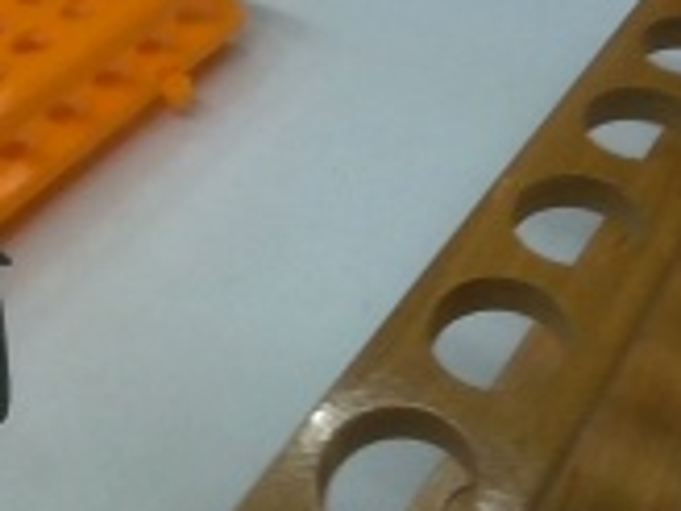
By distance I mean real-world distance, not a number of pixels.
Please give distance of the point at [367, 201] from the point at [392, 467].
They're about 9.5 cm apart.
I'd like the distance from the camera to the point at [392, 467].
The depth is 22.6 cm.
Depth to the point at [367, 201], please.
Estimated at 29.1 cm.
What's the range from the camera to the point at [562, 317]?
Roughly 14.7 cm from the viewpoint.
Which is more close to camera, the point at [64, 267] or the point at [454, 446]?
The point at [454, 446] is the nearer one.
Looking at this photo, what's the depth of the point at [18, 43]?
Maybe 29.2 cm.
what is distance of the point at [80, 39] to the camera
About 28.6 cm.
